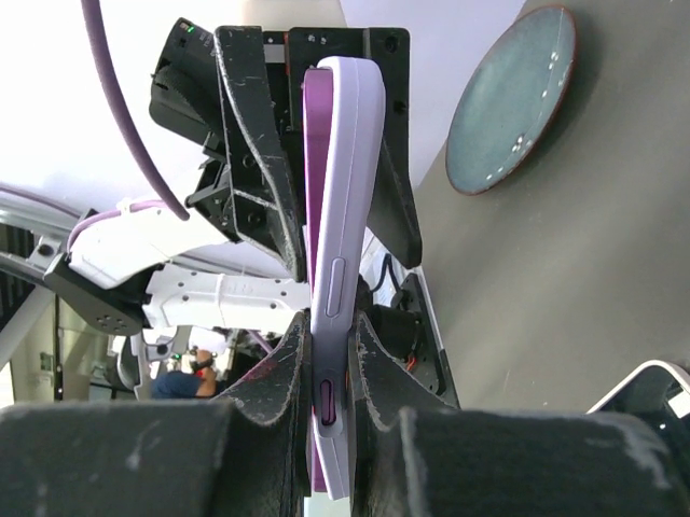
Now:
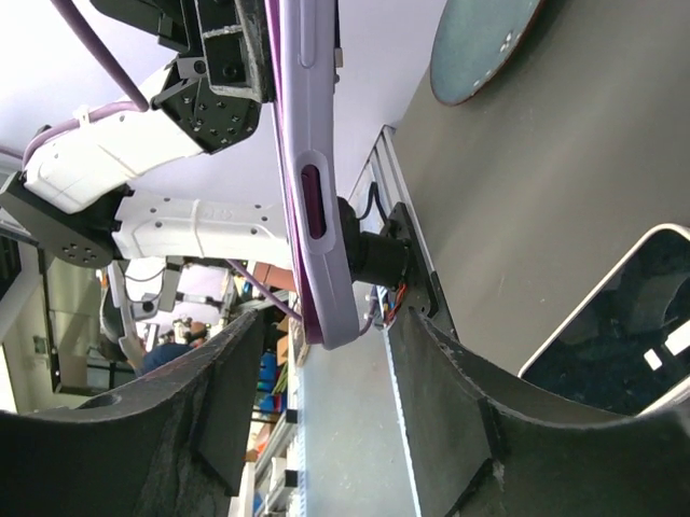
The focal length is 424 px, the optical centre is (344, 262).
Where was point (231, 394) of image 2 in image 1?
on the gripper
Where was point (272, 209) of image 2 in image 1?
[290, 284]
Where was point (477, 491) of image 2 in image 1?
on the gripper
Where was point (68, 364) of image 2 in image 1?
[71, 382]
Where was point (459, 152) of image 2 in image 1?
[471, 237]
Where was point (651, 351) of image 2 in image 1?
hidden
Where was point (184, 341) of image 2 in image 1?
[191, 371]
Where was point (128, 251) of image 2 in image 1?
[156, 321]
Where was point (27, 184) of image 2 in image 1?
[71, 265]
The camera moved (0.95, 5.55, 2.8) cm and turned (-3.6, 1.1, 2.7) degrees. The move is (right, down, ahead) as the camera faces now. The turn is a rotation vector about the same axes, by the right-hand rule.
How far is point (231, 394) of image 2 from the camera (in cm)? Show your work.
In image 1: it moves with the camera, so can't triangulate
Estimated depth ~ 10.7 cm
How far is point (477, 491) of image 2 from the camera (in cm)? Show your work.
In image 1: it moves with the camera, so can't triangulate
Estimated depth ~ 7.2 cm
